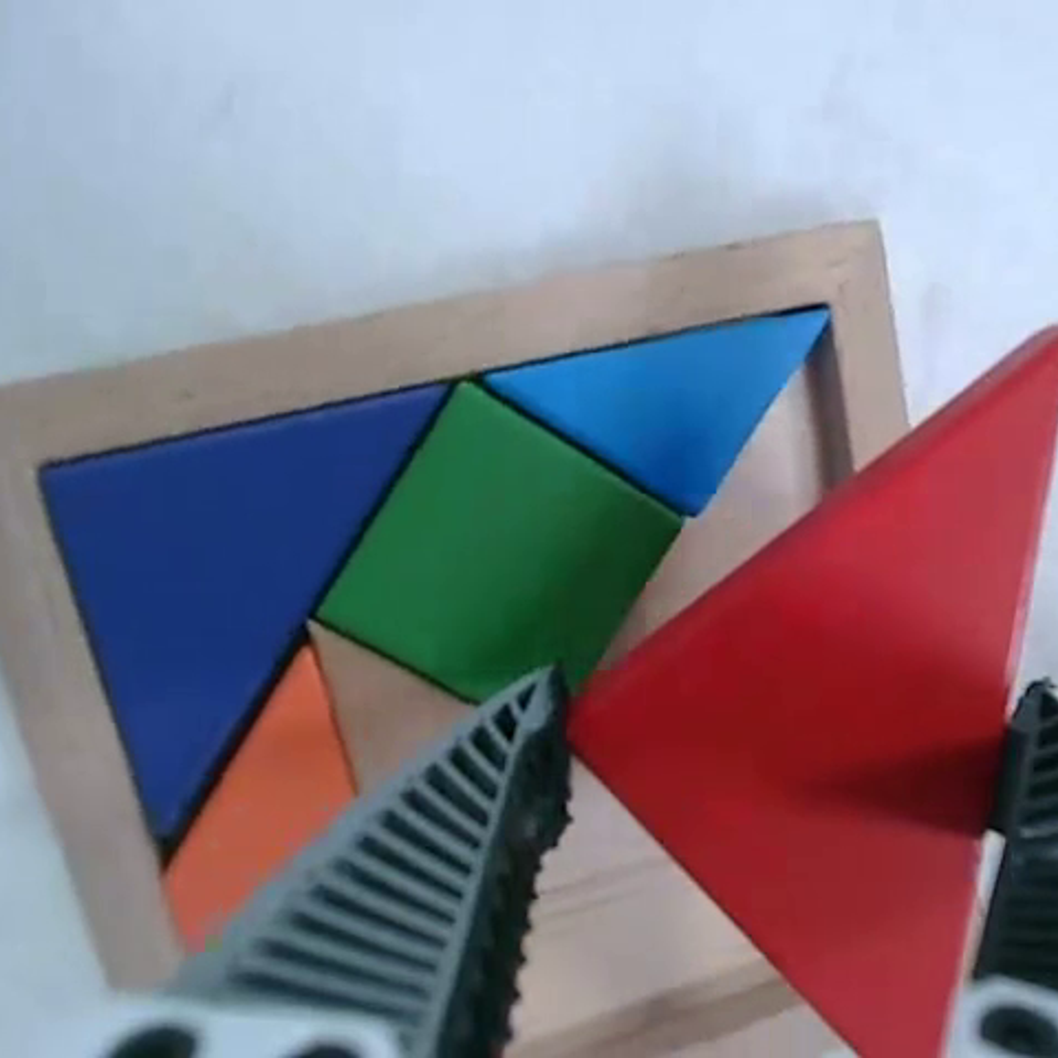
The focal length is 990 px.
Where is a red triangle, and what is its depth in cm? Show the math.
Pixel: (801, 737)
Edges: (656, 637), (1007, 700)
Size in pixels = sqrt((1007 - 656)^2 + (700 - 637)^2) = 357 px
Actual size ≈ 3.9 cm
Distance = focal length * actual size / size in pixels = 990 * 3.9 / 357 = 10.8 cm
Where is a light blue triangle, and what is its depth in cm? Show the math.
Pixel: (668, 408)
Edges: (655, 340), (690, 513)
Size in pixels = sqrt((690 - 655)^2 + (513 - 340)^2) = 177 px
Actual size ≈ 2.4 cm
Distance = focal length * actual size / size in pixels = 990 * 2.4 / 177 = 13.4 cm
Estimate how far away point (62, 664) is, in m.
0.121
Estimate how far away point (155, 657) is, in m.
0.123
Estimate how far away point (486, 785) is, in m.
0.102
